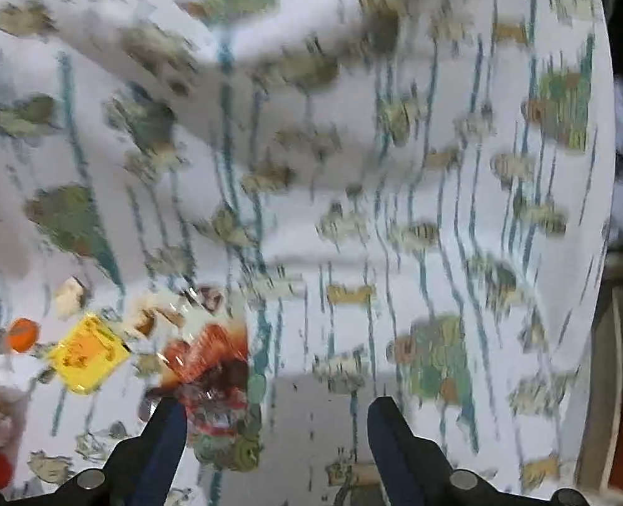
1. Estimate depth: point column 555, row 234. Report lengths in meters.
Around 0.300 m.
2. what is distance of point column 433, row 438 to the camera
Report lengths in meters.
Around 0.230 m.
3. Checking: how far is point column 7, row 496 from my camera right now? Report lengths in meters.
Around 0.173 m.
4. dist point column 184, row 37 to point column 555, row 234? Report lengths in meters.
Around 0.324 m.
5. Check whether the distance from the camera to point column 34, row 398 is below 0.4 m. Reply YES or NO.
YES.
